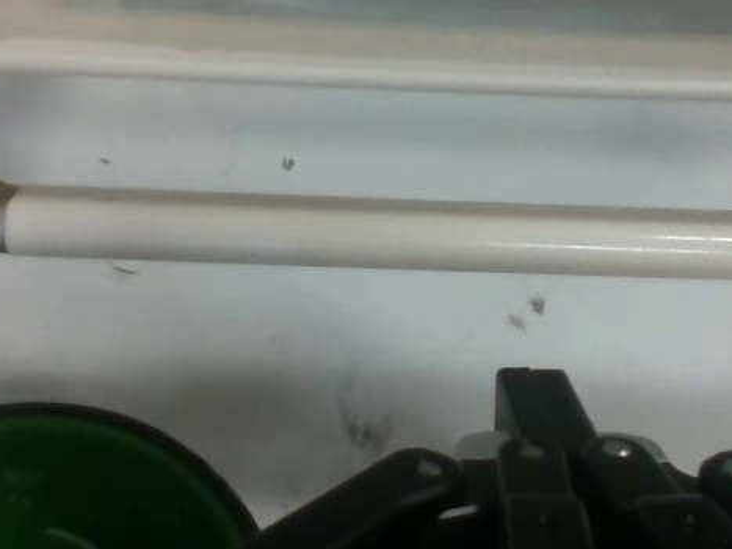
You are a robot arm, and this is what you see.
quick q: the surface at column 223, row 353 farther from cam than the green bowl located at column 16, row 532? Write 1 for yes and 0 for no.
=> 1
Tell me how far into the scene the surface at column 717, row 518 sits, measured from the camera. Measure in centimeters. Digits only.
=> 11.2
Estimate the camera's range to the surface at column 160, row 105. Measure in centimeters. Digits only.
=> 41.9
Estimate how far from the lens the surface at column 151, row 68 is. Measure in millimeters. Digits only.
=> 225
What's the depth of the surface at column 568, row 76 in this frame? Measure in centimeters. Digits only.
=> 22.9
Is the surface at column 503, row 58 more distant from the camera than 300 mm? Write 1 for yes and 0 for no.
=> 0
